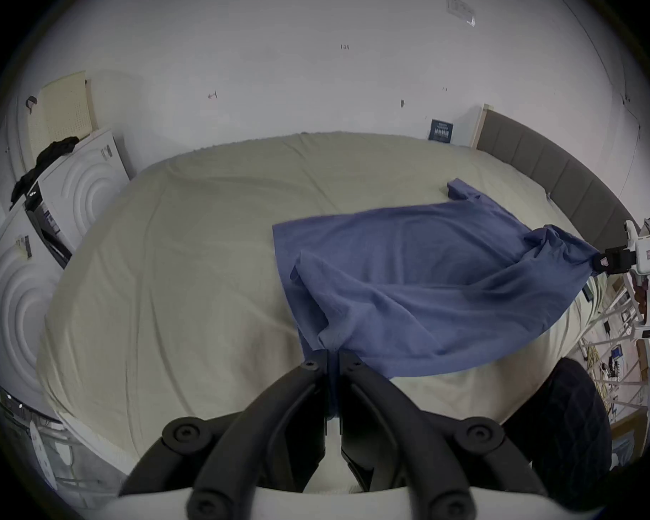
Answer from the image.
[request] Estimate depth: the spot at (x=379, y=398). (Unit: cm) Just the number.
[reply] 6.1
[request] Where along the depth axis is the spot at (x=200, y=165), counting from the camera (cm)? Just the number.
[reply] 59.7
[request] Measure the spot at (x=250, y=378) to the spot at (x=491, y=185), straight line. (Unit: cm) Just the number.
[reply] 87.8
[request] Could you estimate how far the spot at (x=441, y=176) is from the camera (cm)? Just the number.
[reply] 53.9
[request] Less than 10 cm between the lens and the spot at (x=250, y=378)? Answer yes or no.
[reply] no
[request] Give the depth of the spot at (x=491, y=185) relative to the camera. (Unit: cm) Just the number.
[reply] 54.2
